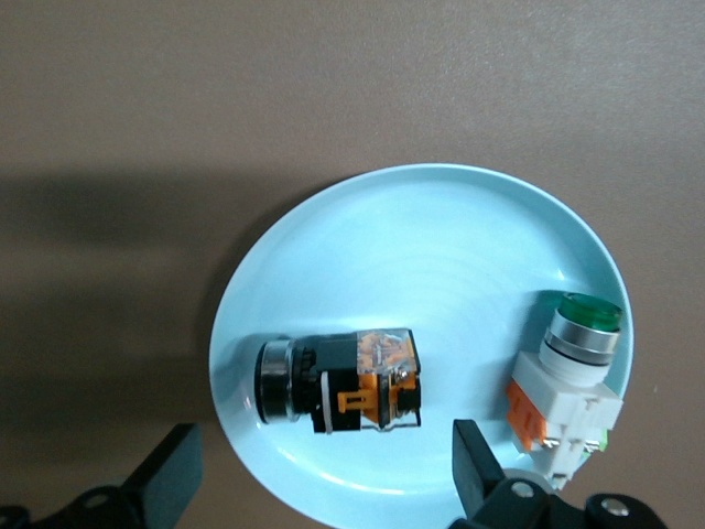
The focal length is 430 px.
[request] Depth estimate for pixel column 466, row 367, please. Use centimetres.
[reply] The camera is 20 centimetres from pixel column 466, row 367.
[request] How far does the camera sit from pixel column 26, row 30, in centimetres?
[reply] Estimated at 16 centimetres.
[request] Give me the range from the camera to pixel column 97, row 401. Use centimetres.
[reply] 20 centimetres from the camera.
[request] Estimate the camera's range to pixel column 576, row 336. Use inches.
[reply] 7 inches or so.
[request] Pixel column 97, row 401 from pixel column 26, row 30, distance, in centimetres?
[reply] The distance is about 16 centimetres.
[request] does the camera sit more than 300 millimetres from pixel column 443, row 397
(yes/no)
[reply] No
